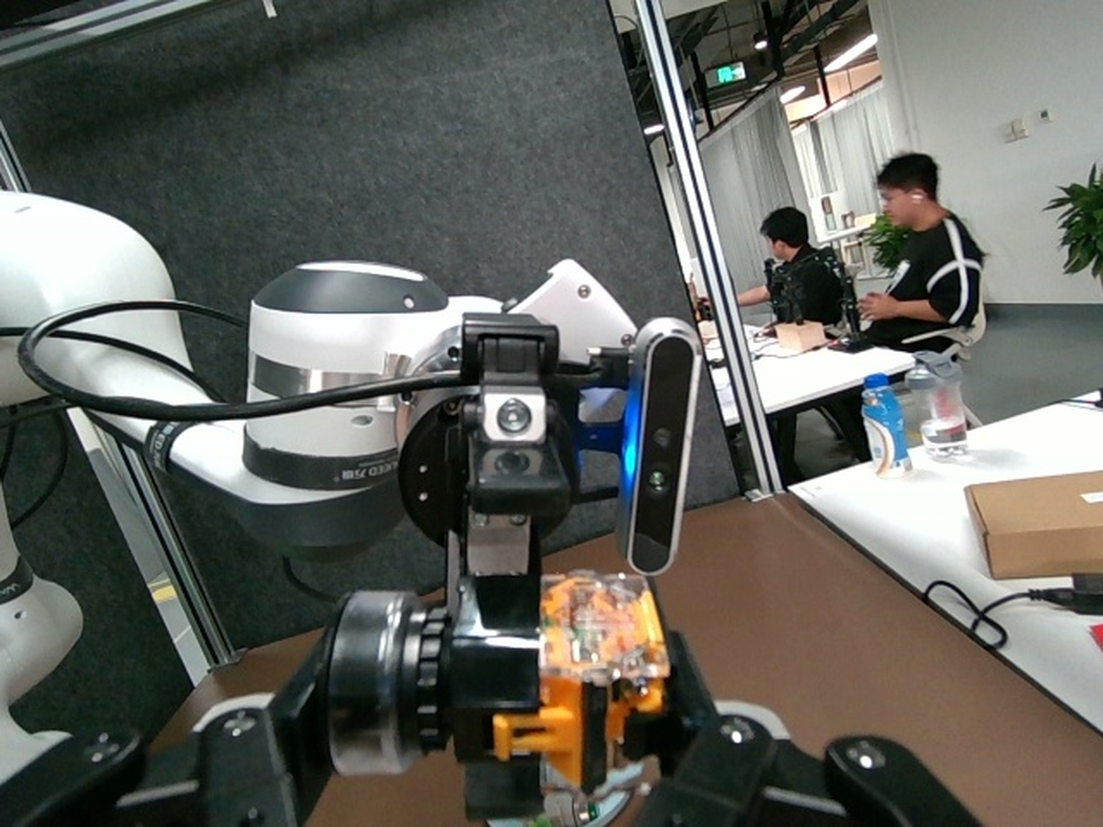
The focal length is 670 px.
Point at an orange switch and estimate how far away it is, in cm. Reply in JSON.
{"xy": [593, 662], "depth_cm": 12.2}
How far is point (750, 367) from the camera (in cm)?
129.1
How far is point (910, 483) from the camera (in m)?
1.195
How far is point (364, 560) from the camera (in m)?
1.379
